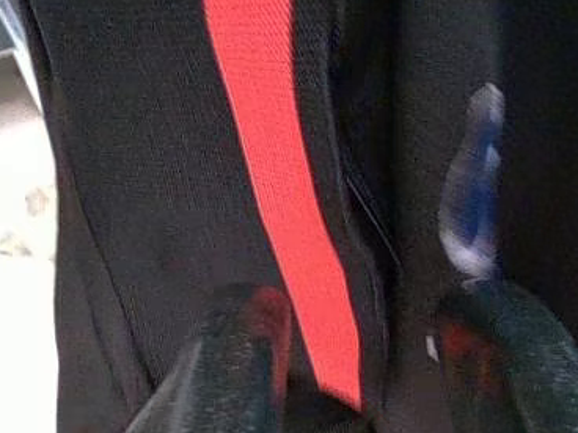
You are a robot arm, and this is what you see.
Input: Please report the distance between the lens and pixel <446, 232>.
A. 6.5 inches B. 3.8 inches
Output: B
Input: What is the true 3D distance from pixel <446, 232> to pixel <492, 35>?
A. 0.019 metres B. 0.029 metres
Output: B
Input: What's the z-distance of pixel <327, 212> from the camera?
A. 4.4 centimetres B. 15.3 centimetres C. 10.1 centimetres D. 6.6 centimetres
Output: C
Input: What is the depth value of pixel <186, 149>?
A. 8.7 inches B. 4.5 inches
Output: B
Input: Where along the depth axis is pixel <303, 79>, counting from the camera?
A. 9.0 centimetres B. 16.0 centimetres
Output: A
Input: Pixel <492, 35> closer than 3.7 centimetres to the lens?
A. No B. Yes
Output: A
